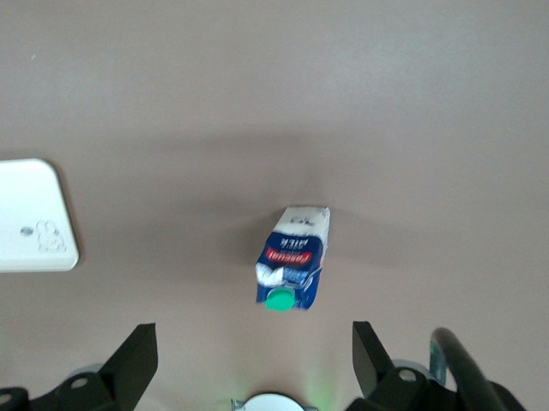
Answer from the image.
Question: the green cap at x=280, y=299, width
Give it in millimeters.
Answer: 32

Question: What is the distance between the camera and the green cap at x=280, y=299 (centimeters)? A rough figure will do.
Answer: 37

